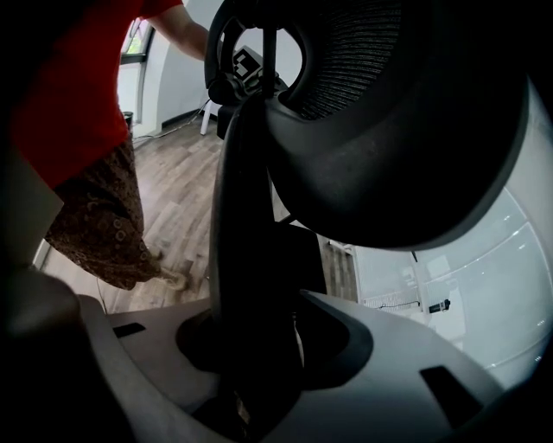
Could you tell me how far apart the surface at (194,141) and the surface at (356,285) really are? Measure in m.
2.9 metres
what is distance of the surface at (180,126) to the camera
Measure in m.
1.3 metres
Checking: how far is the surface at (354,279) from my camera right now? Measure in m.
1.6 metres
